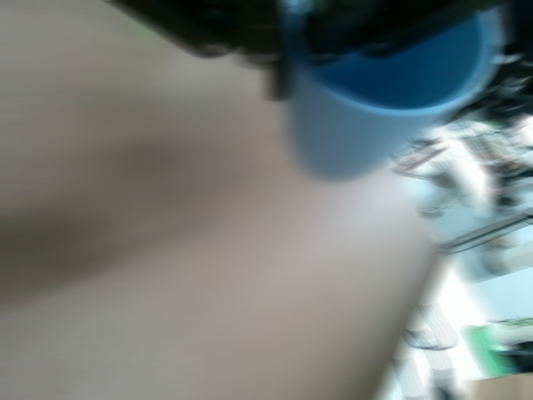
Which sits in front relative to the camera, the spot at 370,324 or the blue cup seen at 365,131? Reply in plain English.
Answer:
It looks like the blue cup seen at 365,131 is nearer.
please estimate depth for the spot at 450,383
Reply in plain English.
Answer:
74.3 cm from the camera.
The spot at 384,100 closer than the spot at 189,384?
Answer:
Yes
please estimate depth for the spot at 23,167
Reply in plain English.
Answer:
The spot at 23,167 sits about 36.3 cm away.
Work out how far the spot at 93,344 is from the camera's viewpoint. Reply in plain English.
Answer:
That's 32.6 cm.
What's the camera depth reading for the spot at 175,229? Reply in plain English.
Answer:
Estimated at 45.5 cm.
